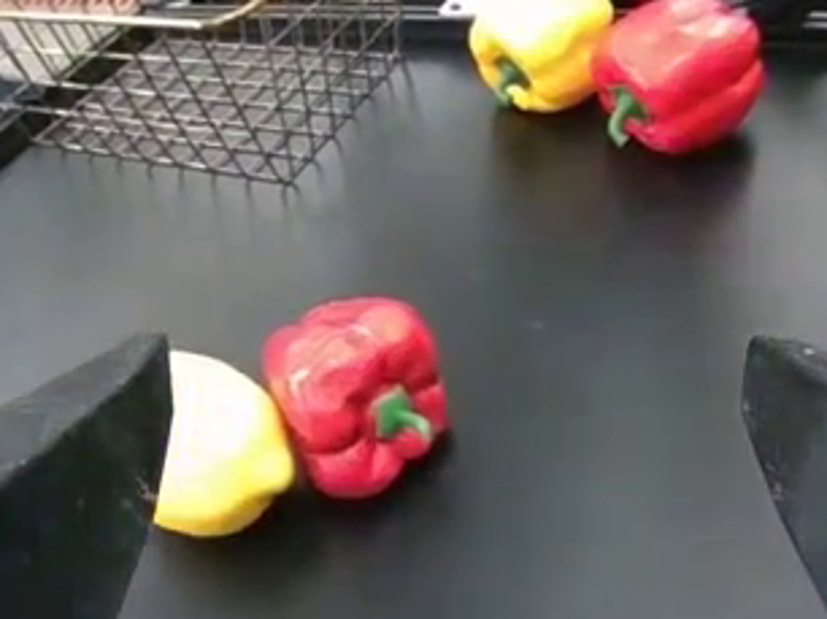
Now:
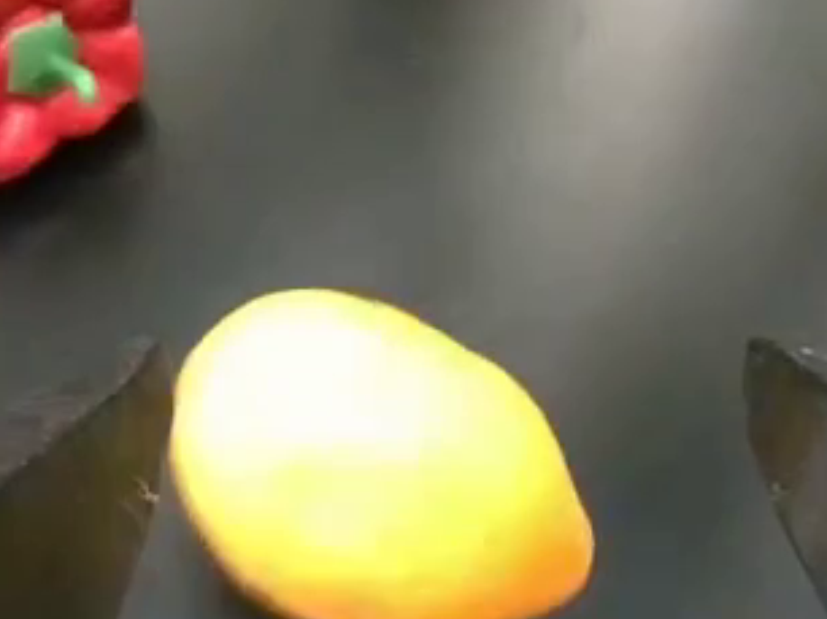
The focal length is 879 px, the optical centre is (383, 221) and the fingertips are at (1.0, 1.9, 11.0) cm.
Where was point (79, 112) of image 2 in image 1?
[415, 442]
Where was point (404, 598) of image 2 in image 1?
out of view
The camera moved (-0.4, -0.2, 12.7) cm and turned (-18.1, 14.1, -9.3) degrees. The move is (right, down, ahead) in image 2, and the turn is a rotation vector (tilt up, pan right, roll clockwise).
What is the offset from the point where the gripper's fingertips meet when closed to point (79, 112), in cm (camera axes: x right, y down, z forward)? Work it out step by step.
Same point in image 1: (415, 442)
Lens distortion: small
Without the rotation = (415, 442) rotated by (18.1, -14.1, 9.3) degrees = (183, 146)
Shift in x = 183 - 79 = 104 px
Pixels from centre = 183 - 383 = -200 px
Depth = (focal length * move right - pixels from centre * move ahead) / shift = (879 * (-0.4) - (-200) * 12.7) / 104 = (-351.6 - (-2540)) / 104 = 2188.4 / 104 = 21.0 cm
Right of the camera = (x - centre x) * depth / focal length = (79 - 383) * 21.0 / 879 = -7.3 cm
Down from the camera = (y - centre y) * depth / focal length = (112 - 221) * 21.0 / 879 = -2.6 cm
Offset = (right, down, depth) - fingertips = (-7.3, -2.6, 21.0) - (1.0, 1.9, 11.0) = (-8.3, -4.5, 10.0) cm
Would closing now pinch that exact spot? no
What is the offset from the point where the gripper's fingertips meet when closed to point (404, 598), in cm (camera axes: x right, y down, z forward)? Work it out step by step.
Same point in image 1: out of view, so can't triangulate
Estimated depth ≈ 13.2 cm
Right of the camera = (x - centre x) * depth / focal length = (404 - 383) * 13.2 / 879 = 0.3 cm
Down from the camera = (y - centre y) * depth / focal length = (598 - 221) * 13.2 / 879 = 5.7 cm
Offset = (right, down, depth) - fingertips = (0.3, 5.7, 13.2) - (1.0, 1.9, 11.0) = (-0.7, 3.8, 2.2) cm
Would closing now pinch that exact spot? no
